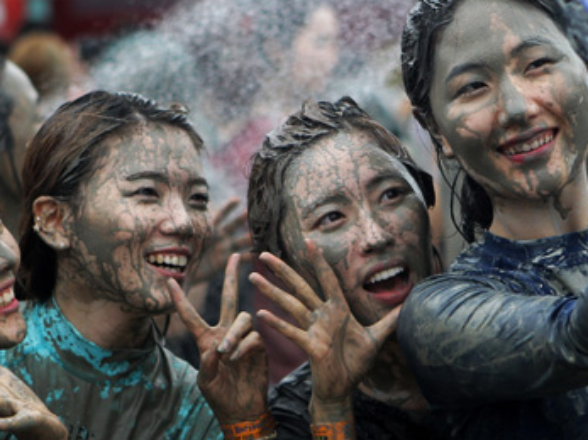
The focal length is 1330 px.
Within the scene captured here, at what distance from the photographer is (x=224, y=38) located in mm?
5273

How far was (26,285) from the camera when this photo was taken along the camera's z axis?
10.3 feet

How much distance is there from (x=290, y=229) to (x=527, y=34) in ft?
2.27

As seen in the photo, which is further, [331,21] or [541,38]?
[331,21]

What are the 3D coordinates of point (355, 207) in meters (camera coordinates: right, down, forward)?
(0.13, -0.03, 2.82)

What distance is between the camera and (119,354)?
297 cm

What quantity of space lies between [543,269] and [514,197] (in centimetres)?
15

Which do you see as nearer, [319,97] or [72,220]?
[72,220]

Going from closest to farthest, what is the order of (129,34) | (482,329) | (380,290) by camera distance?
(482,329) → (380,290) → (129,34)

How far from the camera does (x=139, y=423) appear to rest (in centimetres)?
292

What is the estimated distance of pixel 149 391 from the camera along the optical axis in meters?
2.97

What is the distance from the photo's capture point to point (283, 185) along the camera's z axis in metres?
2.91

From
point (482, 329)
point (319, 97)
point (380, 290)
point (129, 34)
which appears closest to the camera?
point (482, 329)

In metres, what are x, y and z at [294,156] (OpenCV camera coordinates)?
(0.00, -0.14, 2.93)

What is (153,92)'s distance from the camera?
4.73 metres

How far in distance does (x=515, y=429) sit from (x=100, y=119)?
48.6 inches

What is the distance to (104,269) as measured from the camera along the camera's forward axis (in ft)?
9.72

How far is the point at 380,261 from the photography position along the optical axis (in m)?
2.76

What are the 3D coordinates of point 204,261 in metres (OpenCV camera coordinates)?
(-0.28, 0.13, 4.20)

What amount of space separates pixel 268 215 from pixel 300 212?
11 centimetres

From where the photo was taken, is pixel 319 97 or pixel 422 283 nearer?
pixel 422 283

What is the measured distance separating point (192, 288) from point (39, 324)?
106 cm

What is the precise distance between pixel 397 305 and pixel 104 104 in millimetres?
868
